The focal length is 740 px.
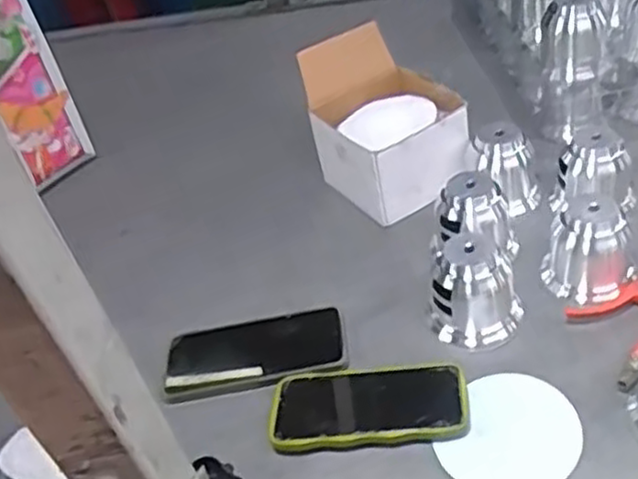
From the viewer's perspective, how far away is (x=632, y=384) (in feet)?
1.92

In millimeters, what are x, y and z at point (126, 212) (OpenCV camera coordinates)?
(-277, -38, 1127)

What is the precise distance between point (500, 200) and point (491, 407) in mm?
212

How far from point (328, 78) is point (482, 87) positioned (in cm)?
29.8

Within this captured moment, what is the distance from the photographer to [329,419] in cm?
61.6

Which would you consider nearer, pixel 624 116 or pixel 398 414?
pixel 398 414

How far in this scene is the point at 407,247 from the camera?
2.729ft

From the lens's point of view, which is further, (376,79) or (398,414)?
(376,79)

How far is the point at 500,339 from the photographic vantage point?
66.2cm

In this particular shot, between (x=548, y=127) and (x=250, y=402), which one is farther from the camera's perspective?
(x=548, y=127)

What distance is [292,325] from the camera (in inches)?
28.13

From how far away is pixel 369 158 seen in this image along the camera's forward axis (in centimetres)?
80.1

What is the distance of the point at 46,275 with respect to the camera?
312 mm

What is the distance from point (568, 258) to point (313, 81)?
38.2cm

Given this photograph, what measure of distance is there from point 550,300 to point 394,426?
0.689 feet

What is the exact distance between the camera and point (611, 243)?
0.65 m

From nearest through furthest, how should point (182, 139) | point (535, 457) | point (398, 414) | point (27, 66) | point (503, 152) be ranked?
point (535, 457) < point (398, 414) < point (503, 152) < point (27, 66) < point (182, 139)

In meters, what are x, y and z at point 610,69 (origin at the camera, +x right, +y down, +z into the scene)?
(0.345, -0.203, 0.846)

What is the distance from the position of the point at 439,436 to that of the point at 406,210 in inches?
12.52

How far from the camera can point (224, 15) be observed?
1.48 m

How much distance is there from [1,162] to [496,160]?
577 mm

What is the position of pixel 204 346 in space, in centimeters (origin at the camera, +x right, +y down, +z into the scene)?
(-10.8, 10.4, 73.1)

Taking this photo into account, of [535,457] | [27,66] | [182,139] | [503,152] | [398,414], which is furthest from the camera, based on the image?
[182,139]
